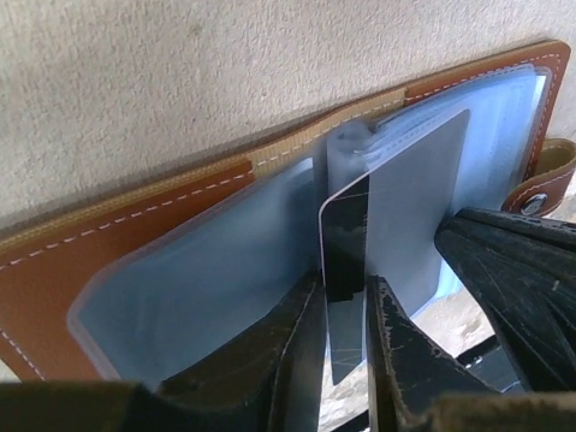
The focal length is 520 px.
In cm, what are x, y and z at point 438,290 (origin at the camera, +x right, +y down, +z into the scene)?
(5.6, 2.8, 18.8)

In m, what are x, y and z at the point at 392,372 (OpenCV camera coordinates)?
(0.016, 0.024, 0.078)

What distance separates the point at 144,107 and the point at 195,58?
13mm

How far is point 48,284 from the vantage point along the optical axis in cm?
11.2

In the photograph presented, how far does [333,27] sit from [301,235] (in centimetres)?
5.4

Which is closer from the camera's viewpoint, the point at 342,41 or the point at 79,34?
the point at 79,34

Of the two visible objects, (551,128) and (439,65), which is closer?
(439,65)

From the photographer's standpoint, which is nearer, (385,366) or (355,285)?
(385,366)

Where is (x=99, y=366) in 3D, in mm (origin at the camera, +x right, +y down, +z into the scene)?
(-43, 35, 129)

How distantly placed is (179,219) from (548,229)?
0.319 feet

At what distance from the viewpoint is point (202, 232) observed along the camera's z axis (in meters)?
0.12

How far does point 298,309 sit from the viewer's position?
0.11 metres

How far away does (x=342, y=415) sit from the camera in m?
0.24

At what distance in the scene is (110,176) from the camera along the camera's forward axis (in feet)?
0.35

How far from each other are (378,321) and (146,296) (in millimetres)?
53

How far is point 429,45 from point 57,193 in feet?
0.29

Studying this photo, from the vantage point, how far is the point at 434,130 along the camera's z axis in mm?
130

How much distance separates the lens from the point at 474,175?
15.3cm

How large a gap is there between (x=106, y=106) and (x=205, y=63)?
19mm

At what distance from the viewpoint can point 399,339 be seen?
0.09m

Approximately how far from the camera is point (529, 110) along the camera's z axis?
147mm

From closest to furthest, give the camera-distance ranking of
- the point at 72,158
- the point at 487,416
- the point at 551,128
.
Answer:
the point at 487,416, the point at 72,158, the point at 551,128

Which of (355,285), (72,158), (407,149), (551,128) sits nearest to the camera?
(72,158)
